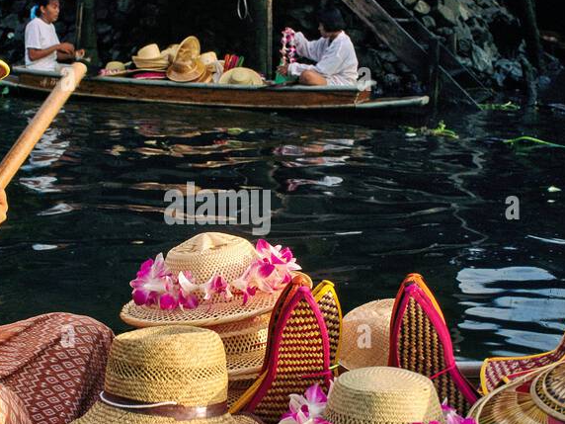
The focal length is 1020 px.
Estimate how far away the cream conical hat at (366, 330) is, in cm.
365.0
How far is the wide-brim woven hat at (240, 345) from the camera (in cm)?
355.1
